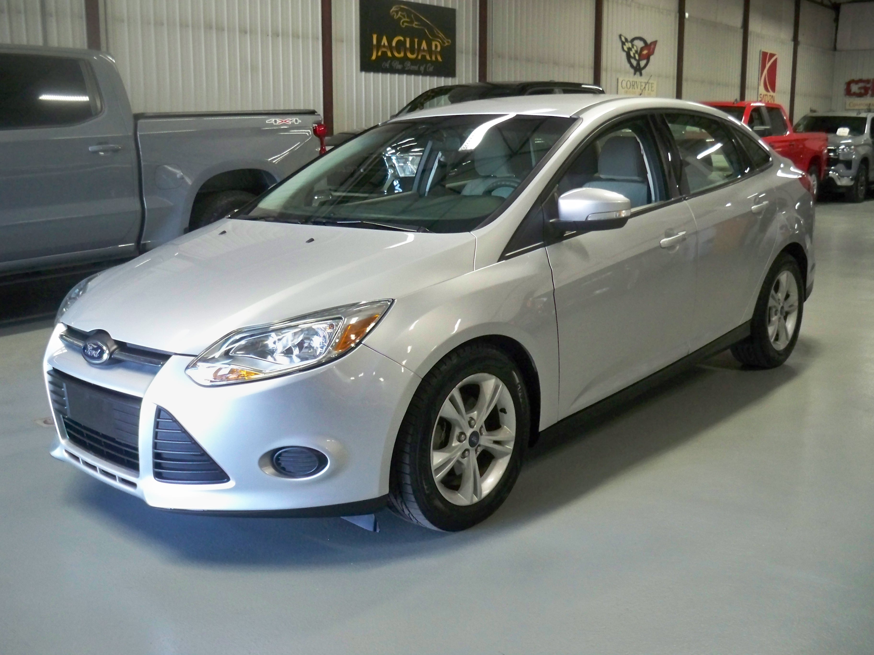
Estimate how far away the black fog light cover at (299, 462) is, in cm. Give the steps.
Endpoints: (271, 461), (327, 461)
Physical span ≈ 16.1 cm
Span in the image = 327 − 271 = 56 px
Focal length ≈ 880 px
Depth = focal length × physical span / span in the image = 880 × 16.1 / 56 = 253.0 cm
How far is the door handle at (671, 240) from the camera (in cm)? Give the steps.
Endpoints: (659, 245), (686, 235)
Physical span ≈ 11.7 cm
Span in the image = √((686 − 659)² + (245 − 235)²) = 29 px
Depth = focal length × physical span / span in the image = 880 × 11.7 / 29 = 355.0 cm
